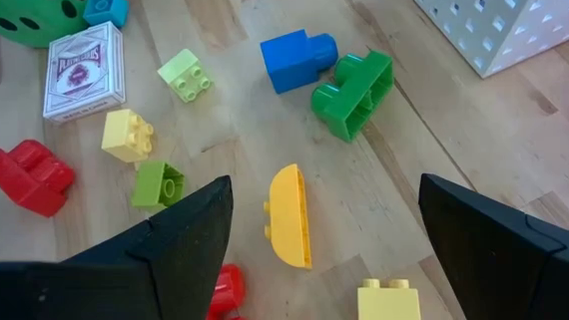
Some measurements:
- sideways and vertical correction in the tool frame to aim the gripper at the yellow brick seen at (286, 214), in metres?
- It's 0.021 m left and 0.059 m down.
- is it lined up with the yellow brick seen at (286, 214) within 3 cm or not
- No.
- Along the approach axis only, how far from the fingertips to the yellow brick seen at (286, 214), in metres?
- Roughly 0.075 m ahead of the tips.
